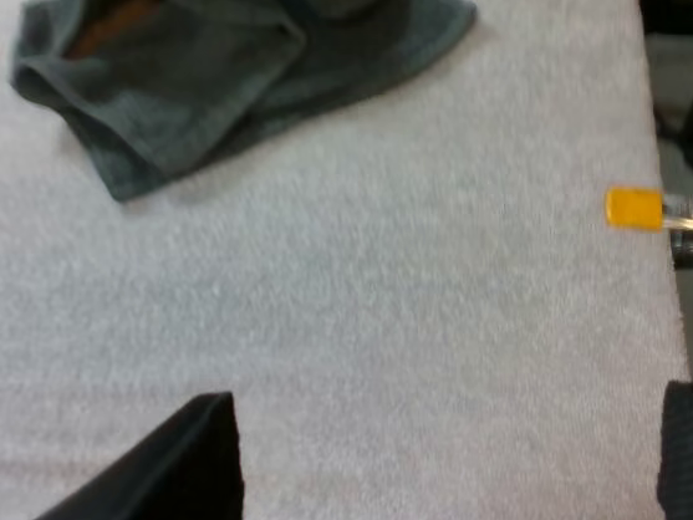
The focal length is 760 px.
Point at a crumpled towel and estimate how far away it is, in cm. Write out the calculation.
Location: (213, 47)
Edges: (13, 68), (427, 68)
Size in the image = 427 − 13 = 414 px
Actual size ≈ 25.3 cm
Distance = focal length × actual size ÷ size in the image = 760 × 25.3 ÷ 414 = 46.4 cm
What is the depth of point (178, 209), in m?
0.459
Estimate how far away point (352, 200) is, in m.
0.461
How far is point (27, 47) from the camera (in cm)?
47.6
